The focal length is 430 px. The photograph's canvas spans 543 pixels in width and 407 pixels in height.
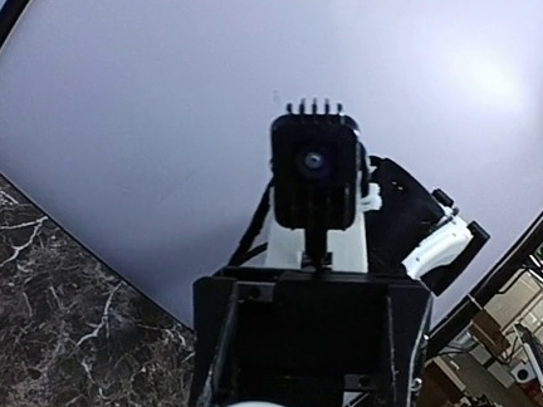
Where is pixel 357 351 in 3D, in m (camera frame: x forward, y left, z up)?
(0.193, -0.041, -0.069)

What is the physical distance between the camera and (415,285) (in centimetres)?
18.0

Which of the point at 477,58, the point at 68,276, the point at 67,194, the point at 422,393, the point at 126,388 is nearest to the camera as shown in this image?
the point at 126,388

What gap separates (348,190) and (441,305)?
26.35 inches

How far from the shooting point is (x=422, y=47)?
65.7 cm

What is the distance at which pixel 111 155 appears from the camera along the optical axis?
723 mm

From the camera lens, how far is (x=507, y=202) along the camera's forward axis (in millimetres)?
703

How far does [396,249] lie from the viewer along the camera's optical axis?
26.8 centimetres

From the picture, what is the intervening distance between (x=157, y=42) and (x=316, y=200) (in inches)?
23.63

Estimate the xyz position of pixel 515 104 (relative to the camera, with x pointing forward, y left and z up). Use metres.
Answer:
(0.664, -0.428, 0.178)

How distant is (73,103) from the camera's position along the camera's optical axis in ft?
2.317

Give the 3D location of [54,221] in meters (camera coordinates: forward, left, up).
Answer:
(0.679, 0.373, -0.027)

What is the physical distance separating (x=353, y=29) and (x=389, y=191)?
1.580ft

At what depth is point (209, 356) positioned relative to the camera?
0.487ft

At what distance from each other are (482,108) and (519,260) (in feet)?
0.945

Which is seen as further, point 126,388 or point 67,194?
point 67,194

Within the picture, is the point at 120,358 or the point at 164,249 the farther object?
the point at 164,249

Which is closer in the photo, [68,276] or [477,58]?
[68,276]

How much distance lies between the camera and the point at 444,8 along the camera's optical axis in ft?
2.093

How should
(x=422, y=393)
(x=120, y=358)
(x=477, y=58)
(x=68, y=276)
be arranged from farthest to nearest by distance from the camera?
1. (x=422, y=393)
2. (x=477, y=58)
3. (x=68, y=276)
4. (x=120, y=358)

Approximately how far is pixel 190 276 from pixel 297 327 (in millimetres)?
596

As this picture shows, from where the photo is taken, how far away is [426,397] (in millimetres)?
3318

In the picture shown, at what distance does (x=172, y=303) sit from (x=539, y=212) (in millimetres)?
712
